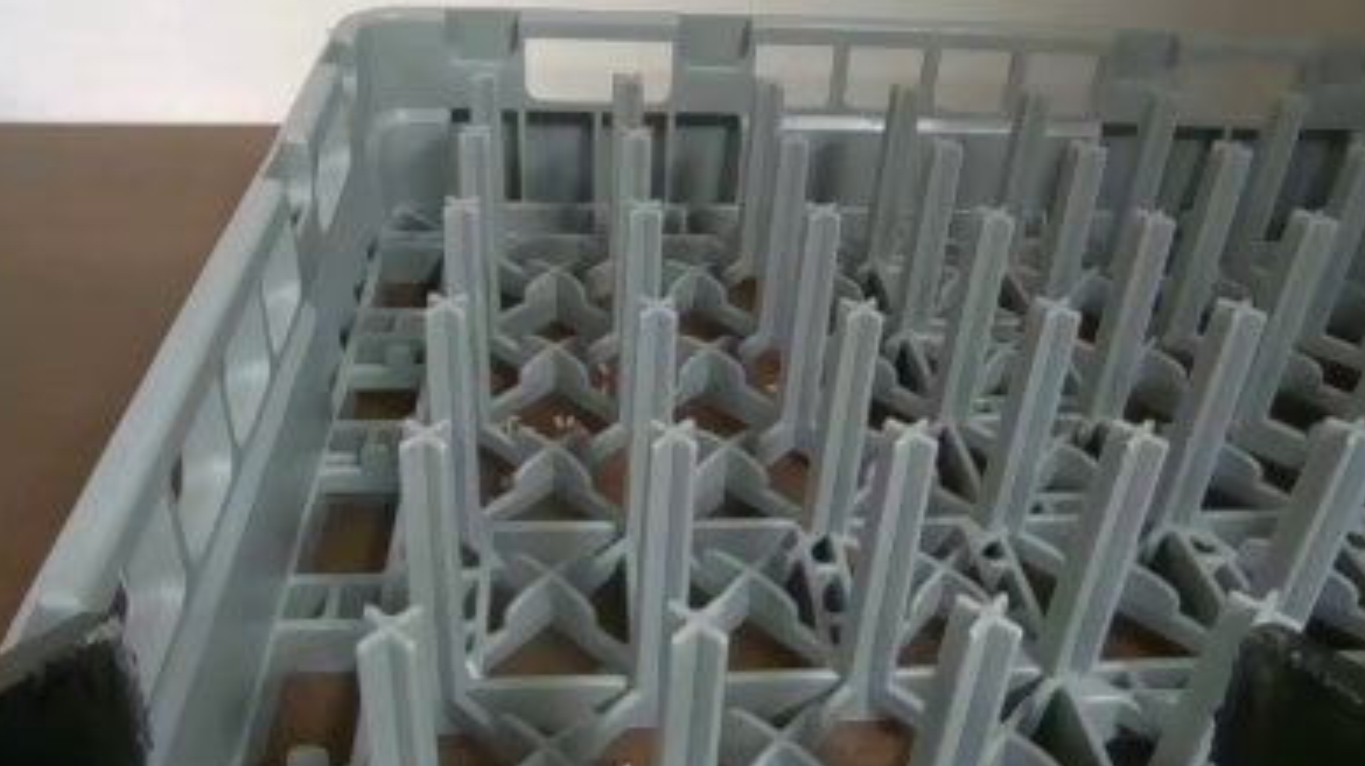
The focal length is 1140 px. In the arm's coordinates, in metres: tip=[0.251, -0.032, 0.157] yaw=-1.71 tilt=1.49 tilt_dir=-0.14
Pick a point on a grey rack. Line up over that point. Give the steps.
Grey rack: pixel (974, 508)
Where the gripper would land: below the image
Offset right in the image ≈ 0.095 m
Offset up in the image ≈ 0.199 m
Image right, in the arm's axes = (cos(yaw), sin(yaw)) = (cos(-1.71), sin(-1.71)) = (-0.139, -0.990)
Image up, in the arm's axes = (-sin(yaw), cos(yaw)) = (0.990, -0.139)
Move = offset right × image right + offset up × image up = 0.095 × (-0.139, -0.990) + 0.199 × (0.990, -0.139) = (0.184, -0.122) m
New position = tip + move = (0.251, -0.032) + (0.184, -0.122) = (0.435, -0.154) m
Length of the move = √(0.184² + (-0.122)²) = 0.221 m
Lined up to begin with (within 0.02 m)? 0.221 ≥ 0.02, so no
